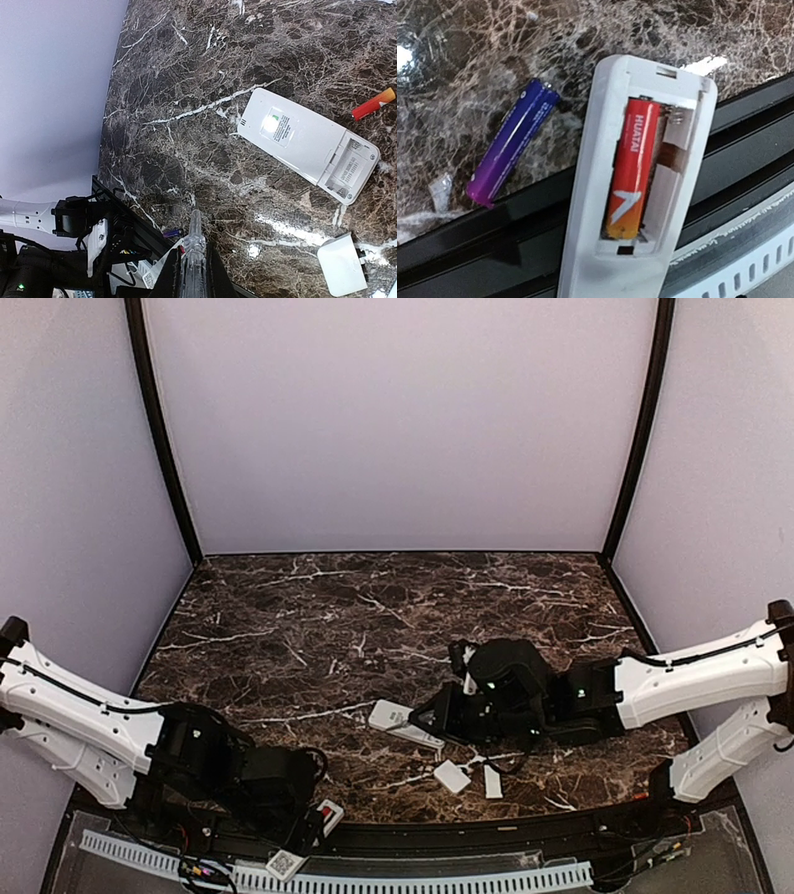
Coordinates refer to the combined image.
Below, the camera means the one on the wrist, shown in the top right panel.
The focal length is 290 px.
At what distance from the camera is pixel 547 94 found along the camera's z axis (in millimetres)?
82

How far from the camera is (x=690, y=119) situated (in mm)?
84

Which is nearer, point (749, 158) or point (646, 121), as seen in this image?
point (646, 121)

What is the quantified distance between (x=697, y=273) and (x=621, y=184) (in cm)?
8.3

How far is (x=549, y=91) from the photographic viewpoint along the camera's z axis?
82mm

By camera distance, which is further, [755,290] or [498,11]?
[755,290]

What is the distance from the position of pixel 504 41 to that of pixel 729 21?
8.0 centimetres

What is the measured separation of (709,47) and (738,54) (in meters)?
0.01

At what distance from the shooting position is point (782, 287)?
0.533 feet

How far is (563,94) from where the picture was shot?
0.303 feet

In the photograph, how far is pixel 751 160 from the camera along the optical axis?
11.8 cm

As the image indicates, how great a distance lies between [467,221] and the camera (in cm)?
9.9

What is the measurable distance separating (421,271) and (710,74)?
0.14m

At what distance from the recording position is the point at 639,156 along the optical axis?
81mm

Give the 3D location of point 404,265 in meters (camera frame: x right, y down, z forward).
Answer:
(-0.081, 0.047, 0.098)

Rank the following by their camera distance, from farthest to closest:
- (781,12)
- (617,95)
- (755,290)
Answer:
(755,290) → (781,12) → (617,95)

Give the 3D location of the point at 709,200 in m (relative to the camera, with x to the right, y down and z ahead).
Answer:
(0.051, 0.023, 0.121)

